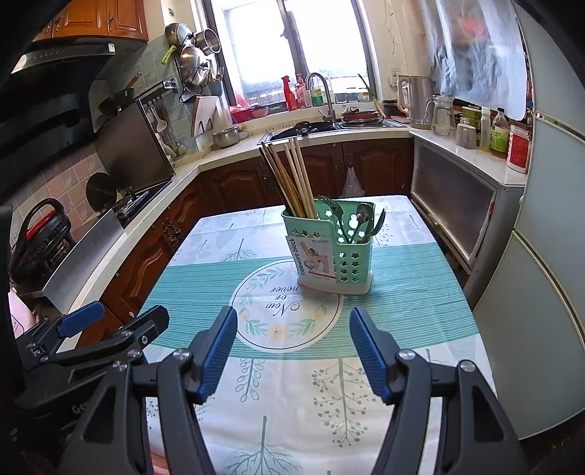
Q1. Who is nearer to the camera, the surface at [304, 281] or the surface at [323, 100]?
A1. the surface at [304, 281]

Q2. From where this photo was taken, how far away is the surface at [153, 203]? Give it in centimeters. No need to be exact.
A2. 68 cm

Q3. From where the camera sits, does the surface at [149, 253] lie nearer than the surface at [347, 281]?
A3. no

Q4. How much distance separates the camera from the surface at [355, 383]? Give it in centimeters. No need to be exact.
A4. 24 cm

Q5. What depth would a depth sensor at the camera report for the surface at [407, 208]? Give it in centimeters. No need to be exact.
A5. 53 cm

